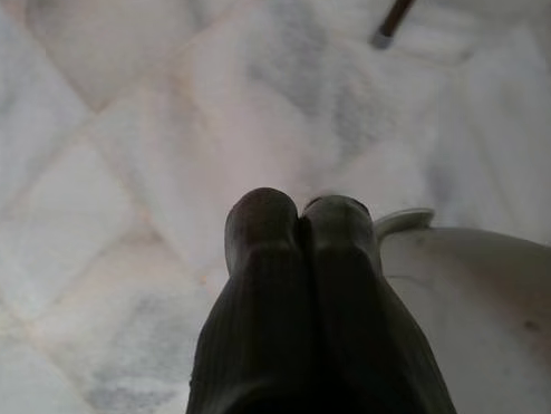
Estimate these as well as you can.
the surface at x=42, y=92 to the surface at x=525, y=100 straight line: 0.685 metres
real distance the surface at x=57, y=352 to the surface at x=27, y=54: 0.444 metres
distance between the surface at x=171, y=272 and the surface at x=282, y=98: 0.297 metres
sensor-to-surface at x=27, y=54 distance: 0.642 metres
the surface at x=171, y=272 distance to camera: 0.654 metres
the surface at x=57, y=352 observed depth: 0.670 metres
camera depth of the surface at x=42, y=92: 0.645 metres
